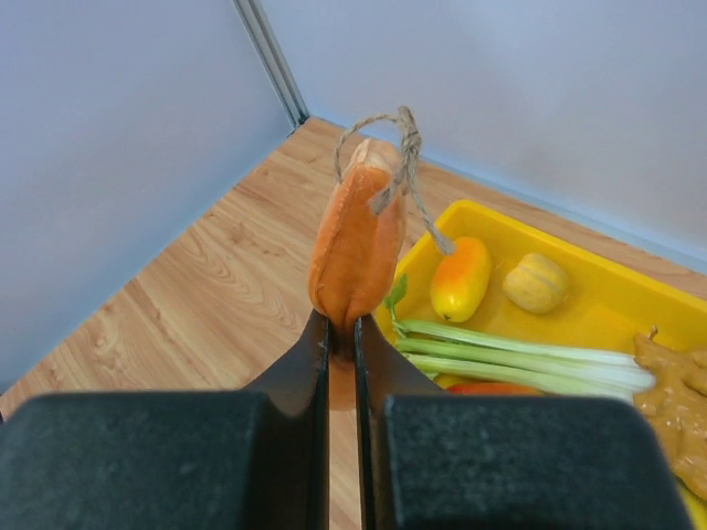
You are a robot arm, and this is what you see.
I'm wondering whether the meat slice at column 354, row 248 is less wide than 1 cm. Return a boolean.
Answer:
false
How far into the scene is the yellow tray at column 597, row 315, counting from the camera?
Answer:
45.6 cm
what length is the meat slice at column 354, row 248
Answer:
5.3 cm
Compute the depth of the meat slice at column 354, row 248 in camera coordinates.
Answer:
11.0 cm
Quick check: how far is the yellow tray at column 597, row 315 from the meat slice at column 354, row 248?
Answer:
44.1 cm
